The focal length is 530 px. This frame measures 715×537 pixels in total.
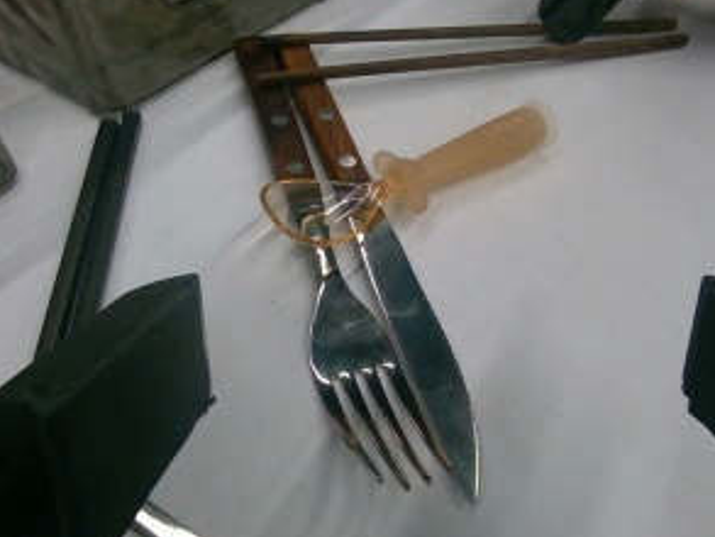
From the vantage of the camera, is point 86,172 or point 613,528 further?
point 86,172

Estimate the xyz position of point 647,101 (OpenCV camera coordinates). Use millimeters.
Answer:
(147, -84, 255)

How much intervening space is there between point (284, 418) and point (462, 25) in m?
0.236

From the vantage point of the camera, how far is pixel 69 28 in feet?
0.597

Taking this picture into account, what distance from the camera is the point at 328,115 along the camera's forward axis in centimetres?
20.6

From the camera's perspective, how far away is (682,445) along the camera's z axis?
0.144m

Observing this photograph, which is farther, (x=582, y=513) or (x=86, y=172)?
(x=86, y=172)

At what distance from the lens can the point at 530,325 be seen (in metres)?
0.166

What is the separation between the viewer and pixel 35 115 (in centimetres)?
20.7

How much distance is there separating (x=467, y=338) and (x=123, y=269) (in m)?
0.107

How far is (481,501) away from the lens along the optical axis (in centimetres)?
13.2

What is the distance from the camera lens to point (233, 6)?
22.8 cm

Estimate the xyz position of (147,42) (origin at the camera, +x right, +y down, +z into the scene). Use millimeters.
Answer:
(-78, -84, 201)

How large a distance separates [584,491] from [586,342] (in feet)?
0.155

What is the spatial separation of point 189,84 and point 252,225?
84 millimetres

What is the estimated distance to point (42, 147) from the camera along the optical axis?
0.197 metres

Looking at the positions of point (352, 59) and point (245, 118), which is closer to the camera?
point (245, 118)
